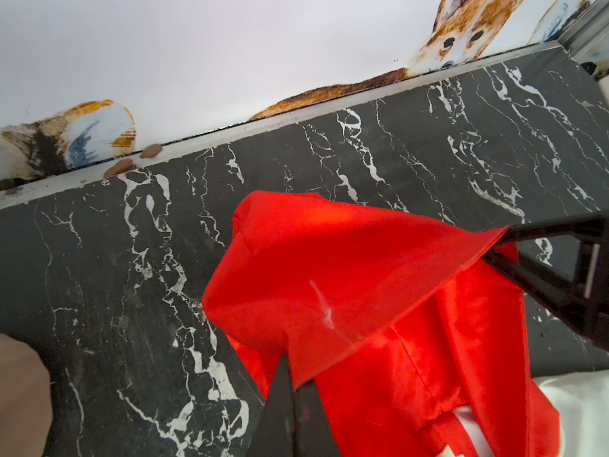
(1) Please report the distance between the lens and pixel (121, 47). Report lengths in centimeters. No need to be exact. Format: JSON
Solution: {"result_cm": 17}
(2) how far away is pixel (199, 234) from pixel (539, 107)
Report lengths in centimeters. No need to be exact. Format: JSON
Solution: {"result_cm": 43}
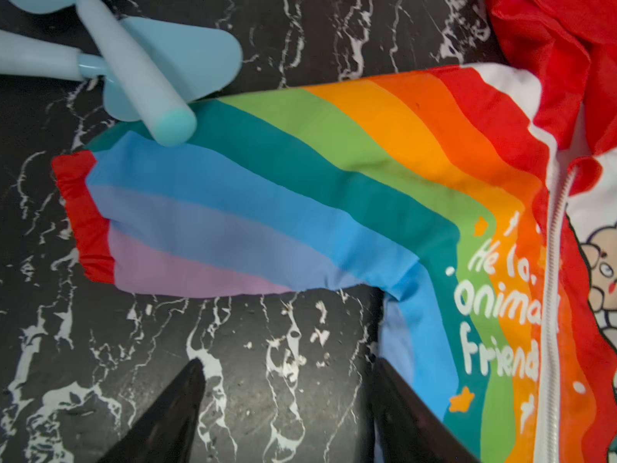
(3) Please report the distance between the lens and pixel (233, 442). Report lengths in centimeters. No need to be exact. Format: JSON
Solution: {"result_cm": 17}
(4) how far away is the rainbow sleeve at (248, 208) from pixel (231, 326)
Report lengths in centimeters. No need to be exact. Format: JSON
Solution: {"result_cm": 8}
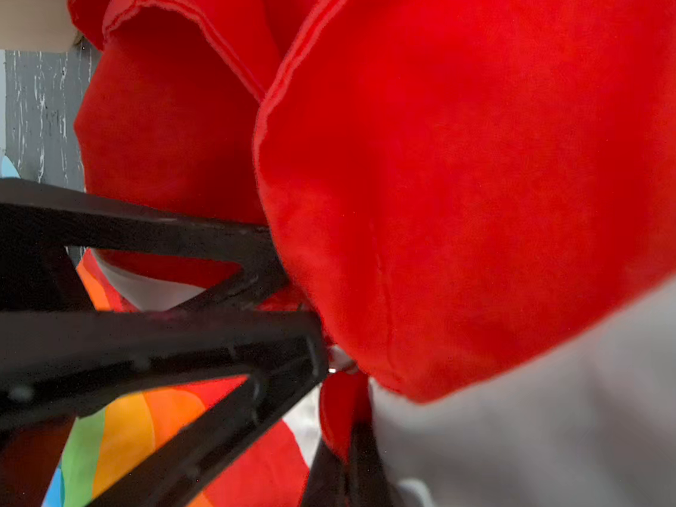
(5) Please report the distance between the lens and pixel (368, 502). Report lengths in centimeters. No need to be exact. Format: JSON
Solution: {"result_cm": 7}
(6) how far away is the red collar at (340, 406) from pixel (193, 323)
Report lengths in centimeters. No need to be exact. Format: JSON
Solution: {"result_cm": 4}
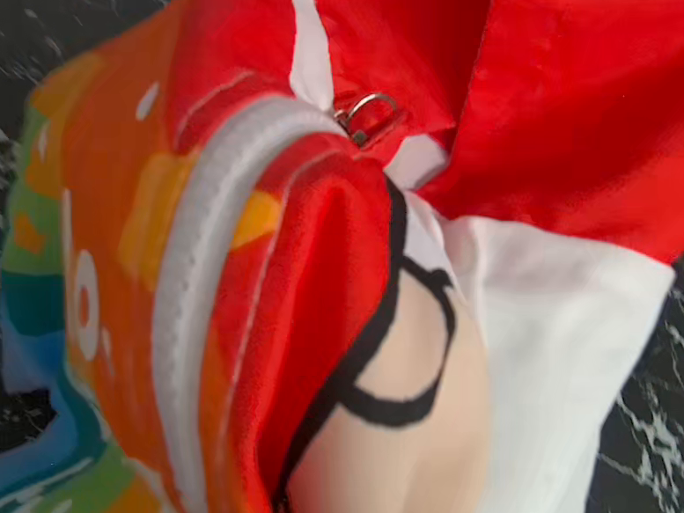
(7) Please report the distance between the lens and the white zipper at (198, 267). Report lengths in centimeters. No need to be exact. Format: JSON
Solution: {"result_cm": 8}
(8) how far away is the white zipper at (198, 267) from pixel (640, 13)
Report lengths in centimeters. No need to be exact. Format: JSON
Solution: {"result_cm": 14}
